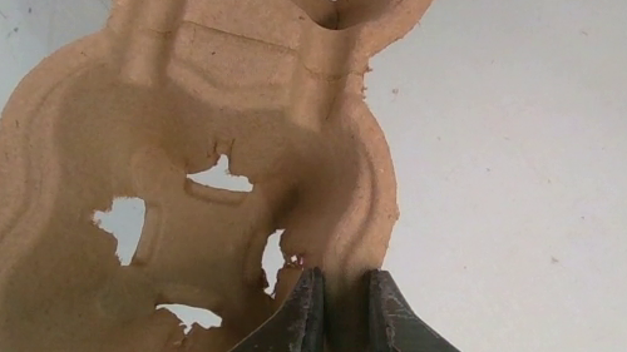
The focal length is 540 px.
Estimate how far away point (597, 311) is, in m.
0.36
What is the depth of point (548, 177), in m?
0.37
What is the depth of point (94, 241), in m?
0.14
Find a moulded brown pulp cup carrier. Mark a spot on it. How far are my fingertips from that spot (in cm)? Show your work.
Where the fingertips would meet: pixel (348, 283), depth: about 14.9 cm
Moulded brown pulp cup carrier: pixel (220, 69), depth: about 14.5 cm
Ahead = object depth - fingertip depth = 14.5 - 14.9 = -0.4 cm
Right of the fingertips: about -3.5 cm
Down from the fingertips: about -5.8 cm
Straight-line distance = sqrt(ahead^2 + right^2 + down^2) = sqrt((-0.4)^2 + (-3.5)^2 + (-5.8)^2) = 6.8 cm
